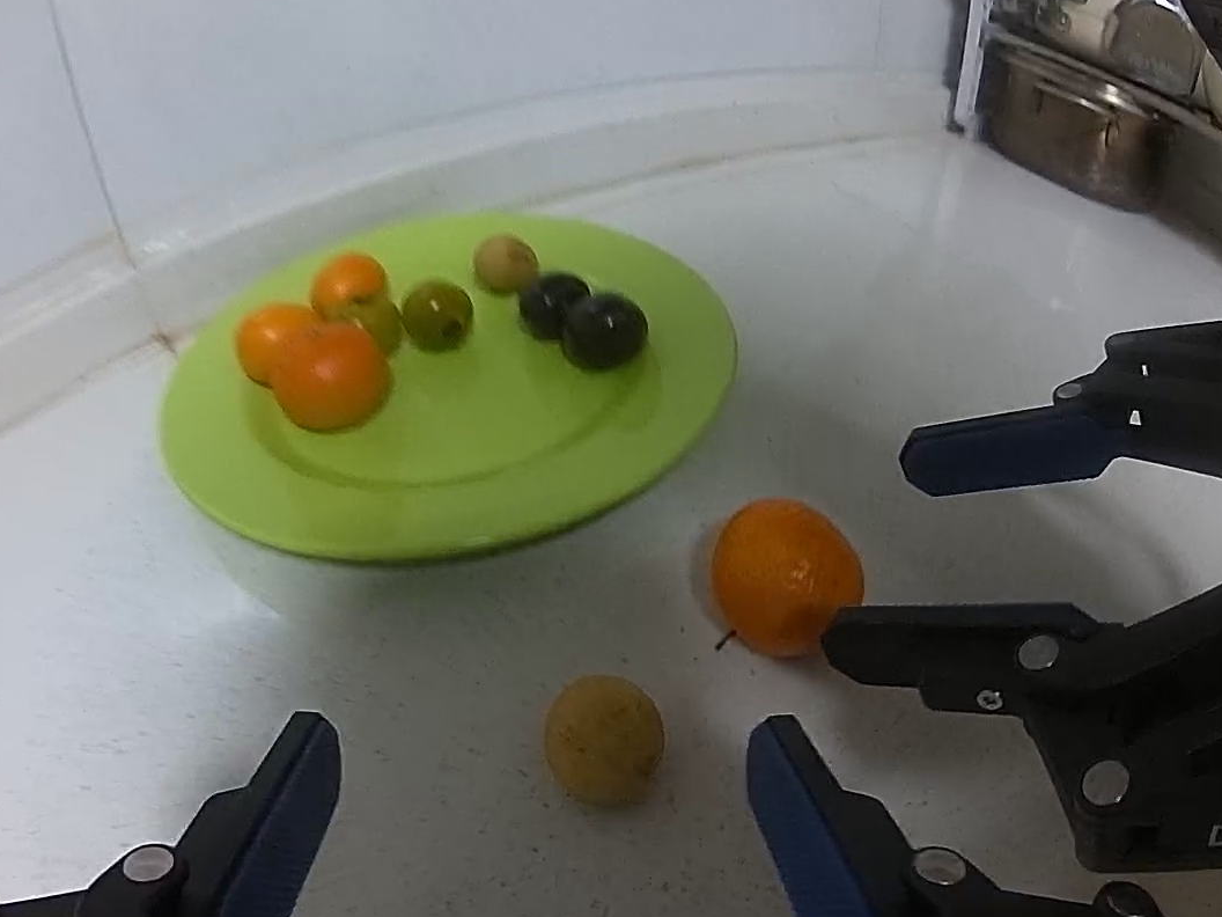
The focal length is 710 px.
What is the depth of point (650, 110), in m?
0.383
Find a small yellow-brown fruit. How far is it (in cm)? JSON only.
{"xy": [604, 734], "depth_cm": 14.5}
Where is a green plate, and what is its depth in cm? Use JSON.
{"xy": [488, 447], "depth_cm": 23.3}
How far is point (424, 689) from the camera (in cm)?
17.9
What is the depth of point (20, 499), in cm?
24.4
